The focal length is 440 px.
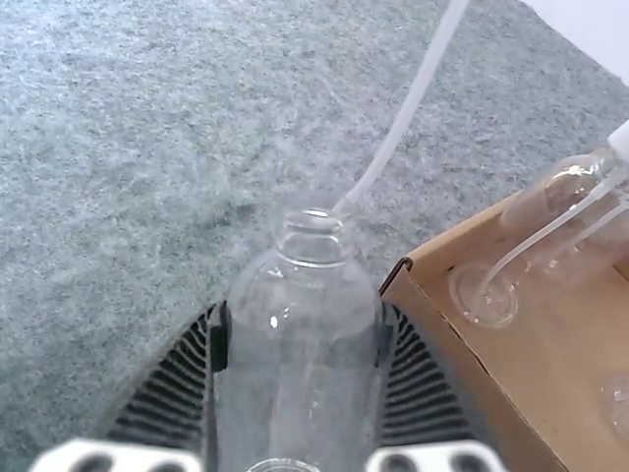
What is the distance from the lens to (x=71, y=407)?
0.200 metres

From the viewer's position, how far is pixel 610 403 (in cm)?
27.0

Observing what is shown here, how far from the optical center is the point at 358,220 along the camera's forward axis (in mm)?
296

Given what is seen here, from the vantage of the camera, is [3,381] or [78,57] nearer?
[3,381]

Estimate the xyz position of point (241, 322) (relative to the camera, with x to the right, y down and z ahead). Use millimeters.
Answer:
(-23, 24, 126)

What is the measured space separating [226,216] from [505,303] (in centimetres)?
18.6

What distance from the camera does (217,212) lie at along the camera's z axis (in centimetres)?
27.1

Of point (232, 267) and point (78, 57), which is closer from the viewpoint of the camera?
point (232, 267)

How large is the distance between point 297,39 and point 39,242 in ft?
0.864

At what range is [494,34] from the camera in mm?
473

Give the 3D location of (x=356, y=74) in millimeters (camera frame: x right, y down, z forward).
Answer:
(28, -139, 380)

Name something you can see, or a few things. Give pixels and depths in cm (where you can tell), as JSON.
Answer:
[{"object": "tube", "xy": [392, 140], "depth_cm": 34.8}, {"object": "shallow brown cardboard box", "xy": [413, 279]}]

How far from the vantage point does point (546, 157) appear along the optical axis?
38.3cm

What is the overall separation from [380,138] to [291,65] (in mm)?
98

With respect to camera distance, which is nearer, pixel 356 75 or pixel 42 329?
pixel 42 329

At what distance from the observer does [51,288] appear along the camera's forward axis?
22.5 cm

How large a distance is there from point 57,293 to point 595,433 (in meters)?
0.306

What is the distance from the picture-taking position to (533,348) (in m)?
0.281
